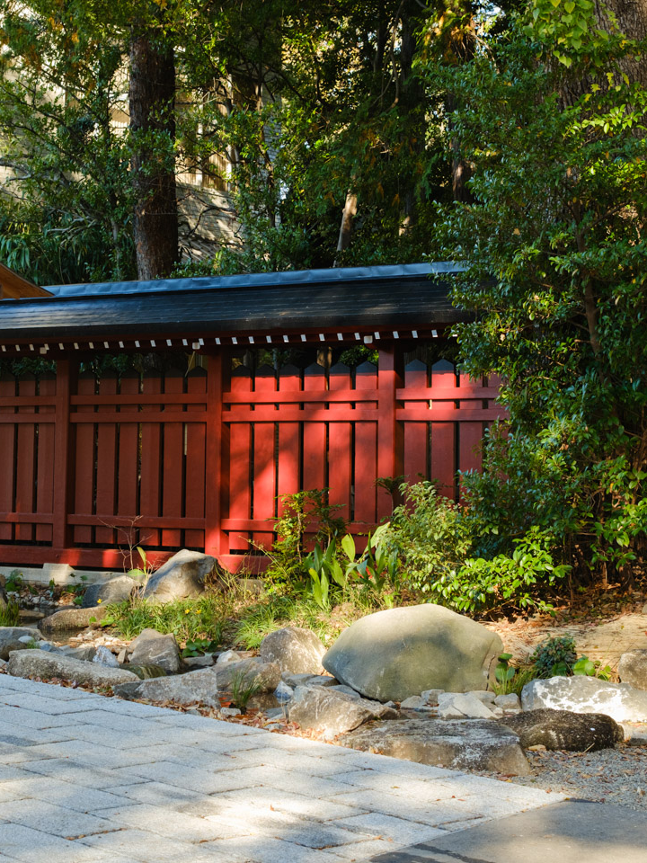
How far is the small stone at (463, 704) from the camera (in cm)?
603.9
